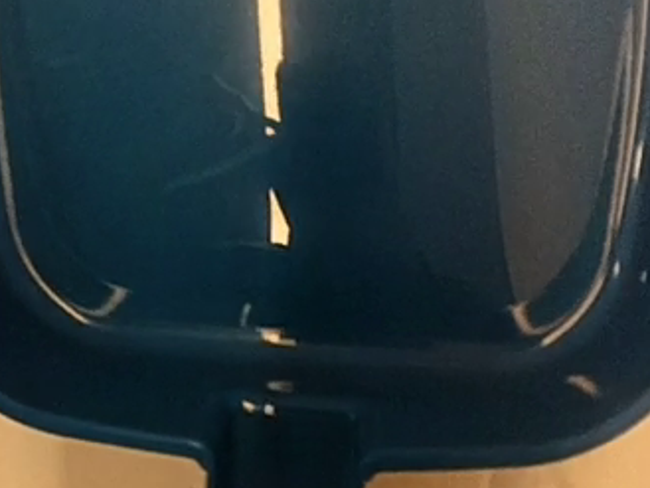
If I'm looking through this camera, how far away is pixel x=479, y=415?

The depth is 10.4 cm.

Let me know the depth of pixel x=631, y=157.

Roughly 10.1 cm from the viewpoint.

Compute the depth of pixel x=202, y=475 in camera coordinates.

About 10.9 cm.

what's the real distance pixel x=271, y=321 to pixel x=506, y=267

3.7 cm

From the camera, how far is pixel x=506, y=267?

It's roughly 10.3 cm from the lens.

How far off is pixel x=390, y=137 from whoever took this picture?

Pixel x=390, y=137 sits about 10.1 cm away.

Compute the norm of the vector from pixel x=202, y=475 to pixel x=206, y=198.

Approximately 4.6 cm.

What's the spatial distance between pixel x=479, y=415 and pixel x=390, y=137?

It's about 4.5 cm.

